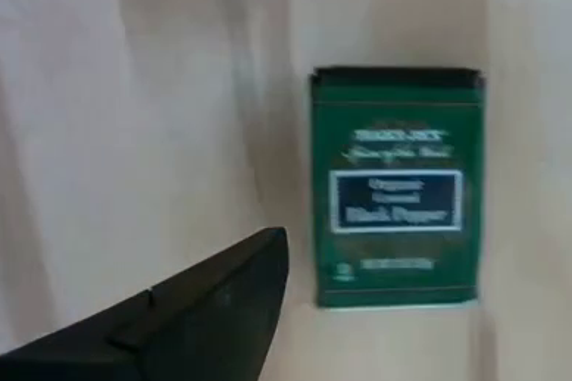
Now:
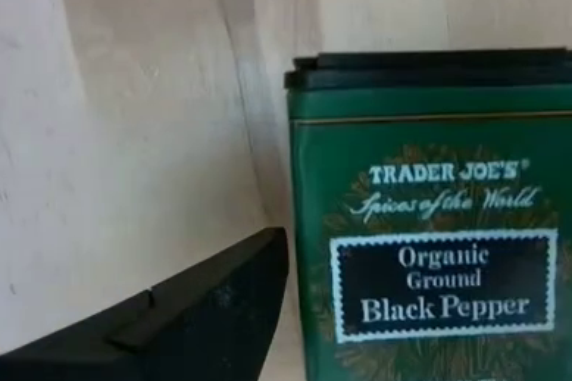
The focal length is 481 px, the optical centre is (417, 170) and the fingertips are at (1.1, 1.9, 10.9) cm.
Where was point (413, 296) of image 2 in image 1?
[377, 207]
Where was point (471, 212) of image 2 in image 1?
[412, 159]
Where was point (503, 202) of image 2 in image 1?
[431, 153]
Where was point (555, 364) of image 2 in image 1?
[458, 250]
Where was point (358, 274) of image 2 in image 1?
[346, 192]
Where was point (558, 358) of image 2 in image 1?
[460, 247]
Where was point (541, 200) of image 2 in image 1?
[453, 153]
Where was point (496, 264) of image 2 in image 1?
[426, 189]
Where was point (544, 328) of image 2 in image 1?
[453, 228]
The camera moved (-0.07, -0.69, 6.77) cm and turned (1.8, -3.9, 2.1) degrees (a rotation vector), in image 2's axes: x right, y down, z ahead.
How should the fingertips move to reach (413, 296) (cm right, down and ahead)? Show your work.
In image 1: (377, 207)
Lens distortion: small
With the camera's turn undone = (377, 207) rotated by (-1.8, 3.9, -2.1) degrees = (411, 223)
Shift in y = 223 - 296 = -73 px
Pixels from centre = 223 - 170 = 53 px
Depth = (focal length · move down - pixels from centre · move ahead) / shift = (481 · (-0.69) - 53 · 6.77) / (-73) = (-331.89 - 358.81) / (-73) = -690.7 / (-73) = 9.5 cm
Right of the camera = (x - centre x) · depth / focal length = (413 - 417) · 9.5 / 481 = -0.1 cm
Down from the camera = (y - centre y) · depth / focal length = (296 - 170) · 9.5 / 481 = 2.5 cm
From the fingertips = (right, down, depth) - fingertips = (-0.1, 2.5, 9.5) - (1.1, 1.9, 10.9) = (-1.2, 0.6, -1.4) cm
If I closed now, would that point be between the fingertips? yes
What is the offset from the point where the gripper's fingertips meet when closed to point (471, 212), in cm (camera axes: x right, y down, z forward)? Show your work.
In image 1: (412, 159)
Lens distortion: small
With the camera's turn undone = (412, 159) rotated by (-1.8, 3.9, -2.1) degrees = (445, 174)
Shift in y = 174 - 212 = -38 px
Pixels from centre = 174 - 170 = 4 px
Depth = (focal length · move down - pixels from centre · move ahead) / shift = (481 · (-0.69) - 4 · 6.77) / (-38) = (-331.89 - 27.08) / (-38) = -358.97 / (-38) = 9.4 cm
Right of the camera = (x - centre x) · depth / focal length = (471 - 417) · 9.4 / 481 = 1.1 cm
Down from the camera = (y - centre y) · depth / focal length = (212 - 170) · 9.4 / 481 = 0.8 cm
From the fingertips = (right, down, depth) - fingertips = (1.1, 0.8, 9.4) - (1.1, 1.9, 10.9) = (0.0, -1.1, -1.5) cm
If I closed now, would that point be between the fingertips? maybe
